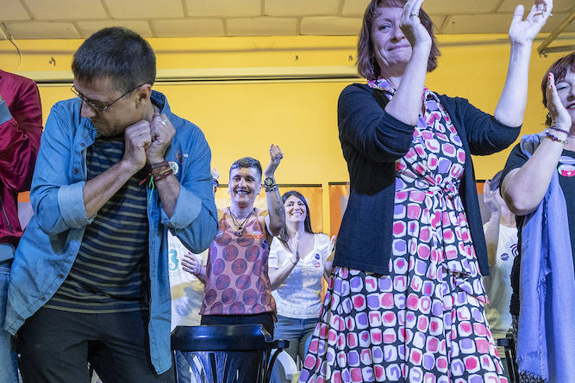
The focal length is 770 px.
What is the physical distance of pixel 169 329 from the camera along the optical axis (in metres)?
2.13

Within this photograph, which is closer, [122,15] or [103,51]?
[103,51]

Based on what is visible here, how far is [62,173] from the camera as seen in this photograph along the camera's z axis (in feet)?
6.59

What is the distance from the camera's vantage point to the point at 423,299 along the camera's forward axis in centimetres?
199

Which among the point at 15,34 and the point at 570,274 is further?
the point at 15,34

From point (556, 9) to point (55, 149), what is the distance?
6.52 m

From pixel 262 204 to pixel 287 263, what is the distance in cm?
197

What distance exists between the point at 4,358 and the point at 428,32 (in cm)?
140

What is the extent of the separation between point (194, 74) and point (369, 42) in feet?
18.4

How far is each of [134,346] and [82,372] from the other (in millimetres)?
153

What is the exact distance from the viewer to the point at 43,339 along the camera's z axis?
1.95 metres

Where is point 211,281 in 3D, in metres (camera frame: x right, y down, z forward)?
(-0.43, 0.51, 4.28)

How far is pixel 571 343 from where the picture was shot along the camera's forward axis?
214cm

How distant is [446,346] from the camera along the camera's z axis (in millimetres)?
1977

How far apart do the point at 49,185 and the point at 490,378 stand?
123 centimetres

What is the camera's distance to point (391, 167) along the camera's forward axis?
2091mm

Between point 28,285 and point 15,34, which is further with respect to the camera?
point 15,34

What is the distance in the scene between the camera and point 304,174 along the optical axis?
25.3 ft

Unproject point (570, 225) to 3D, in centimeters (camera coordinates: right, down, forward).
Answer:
(83, 10, 232)

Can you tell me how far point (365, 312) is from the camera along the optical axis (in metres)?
2.02

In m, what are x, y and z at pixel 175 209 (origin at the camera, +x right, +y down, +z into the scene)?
(-0.29, 0.05, 1.99)
